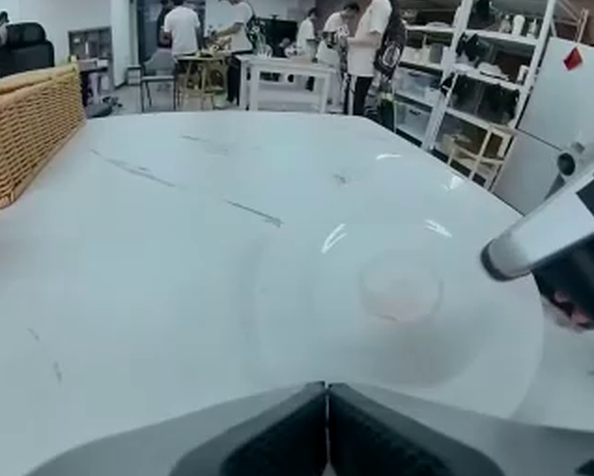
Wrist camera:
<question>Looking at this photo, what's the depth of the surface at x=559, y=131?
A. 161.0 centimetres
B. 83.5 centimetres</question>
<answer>A. 161.0 centimetres</answer>
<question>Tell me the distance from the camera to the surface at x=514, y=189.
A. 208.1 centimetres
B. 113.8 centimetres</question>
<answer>A. 208.1 centimetres</answer>
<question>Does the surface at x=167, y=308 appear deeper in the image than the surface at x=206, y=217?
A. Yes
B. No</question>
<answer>B. No</answer>
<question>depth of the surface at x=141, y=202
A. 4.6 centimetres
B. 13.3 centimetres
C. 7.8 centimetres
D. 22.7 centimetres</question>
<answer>D. 22.7 centimetres</answer>
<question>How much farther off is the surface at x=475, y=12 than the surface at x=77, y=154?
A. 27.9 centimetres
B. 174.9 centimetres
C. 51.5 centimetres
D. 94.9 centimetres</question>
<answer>B. 174.9 centimetres</answer>
